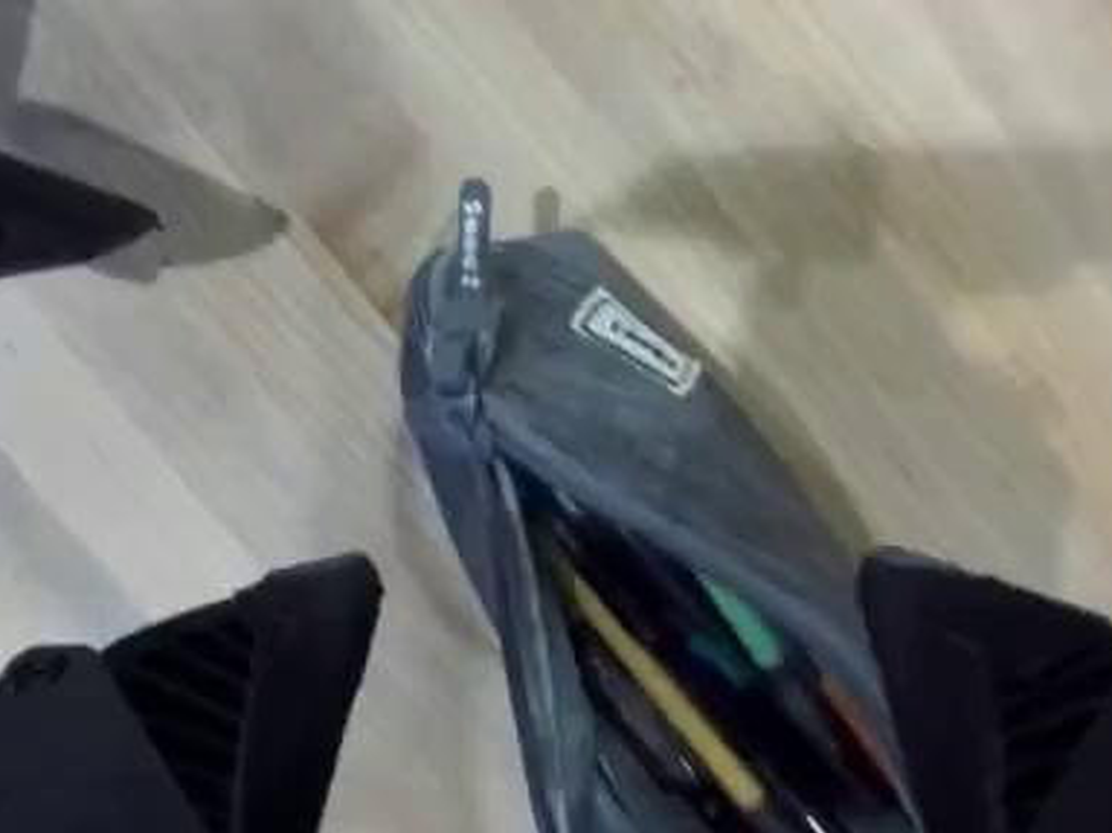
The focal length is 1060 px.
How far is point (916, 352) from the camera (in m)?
0.327
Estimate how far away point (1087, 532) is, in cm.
33.5
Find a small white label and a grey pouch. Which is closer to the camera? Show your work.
Small white label: at (608, 320), depth: about 29.1 cm
Grey pouch: at (570, 407), depth: about 25.8 cm
Depths: 25.8 < 29.1
Answer: grey pouch
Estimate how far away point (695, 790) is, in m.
0.341
